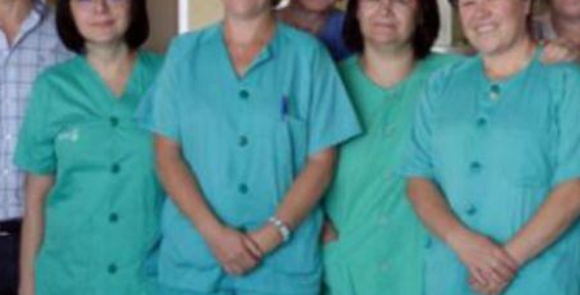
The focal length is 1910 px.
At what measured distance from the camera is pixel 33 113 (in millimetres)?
4169

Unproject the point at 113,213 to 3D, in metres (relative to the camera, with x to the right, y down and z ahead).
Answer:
(-0.38, 0.14, 4.12)

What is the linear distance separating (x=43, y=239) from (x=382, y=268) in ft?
2.45

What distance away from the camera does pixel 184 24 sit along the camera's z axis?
286 inches

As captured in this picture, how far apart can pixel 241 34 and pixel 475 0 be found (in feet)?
1.66

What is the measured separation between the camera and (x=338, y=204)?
13.3ft

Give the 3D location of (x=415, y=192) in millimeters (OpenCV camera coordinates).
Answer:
(258, 94, 3911)

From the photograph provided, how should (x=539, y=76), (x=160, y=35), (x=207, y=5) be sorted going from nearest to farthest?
(x=539, y=76) < (x=207, y=5) < (x=160, y=35)

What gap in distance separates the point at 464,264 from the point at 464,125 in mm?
282

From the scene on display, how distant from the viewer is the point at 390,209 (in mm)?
4048

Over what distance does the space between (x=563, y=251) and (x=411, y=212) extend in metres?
0.37

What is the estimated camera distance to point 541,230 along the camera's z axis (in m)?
3.78

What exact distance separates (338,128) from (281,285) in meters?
0.35

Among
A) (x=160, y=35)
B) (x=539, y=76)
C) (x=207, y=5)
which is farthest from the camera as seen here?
(x=160, y=35)

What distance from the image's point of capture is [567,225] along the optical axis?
3.81 m

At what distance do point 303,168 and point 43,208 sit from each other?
607 mm

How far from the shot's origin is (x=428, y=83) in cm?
397

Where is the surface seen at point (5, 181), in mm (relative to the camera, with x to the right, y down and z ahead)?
(-628, 75, 4270)

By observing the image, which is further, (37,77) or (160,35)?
(160,35)

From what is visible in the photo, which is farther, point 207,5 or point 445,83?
point 207,5

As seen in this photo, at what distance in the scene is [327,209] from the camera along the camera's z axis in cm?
406

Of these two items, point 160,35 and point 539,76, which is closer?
point 539,76

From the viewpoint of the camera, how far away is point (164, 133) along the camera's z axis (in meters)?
4.01
